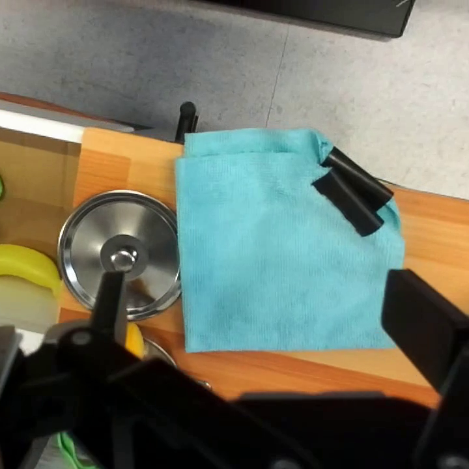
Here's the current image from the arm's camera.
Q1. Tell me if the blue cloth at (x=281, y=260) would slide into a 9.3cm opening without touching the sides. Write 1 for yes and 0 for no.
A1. 0

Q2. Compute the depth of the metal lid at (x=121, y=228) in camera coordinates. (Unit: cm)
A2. Maybe 35.5cm.

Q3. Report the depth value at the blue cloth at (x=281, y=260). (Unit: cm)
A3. It's roughly 34.4cm from the lens.

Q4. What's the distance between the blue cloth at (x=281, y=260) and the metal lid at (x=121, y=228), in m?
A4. Straight line: 0.120m.

